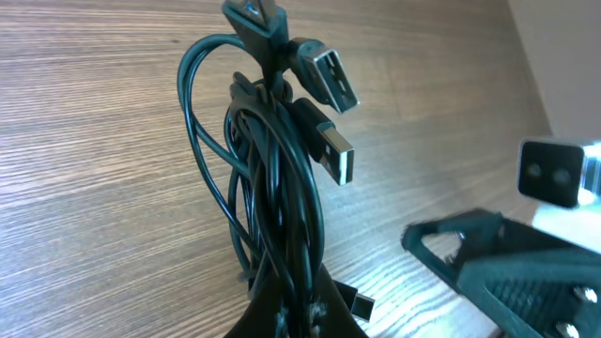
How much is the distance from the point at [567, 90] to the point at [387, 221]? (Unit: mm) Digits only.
568
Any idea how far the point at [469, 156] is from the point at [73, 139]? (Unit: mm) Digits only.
522
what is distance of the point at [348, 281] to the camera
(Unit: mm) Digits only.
337
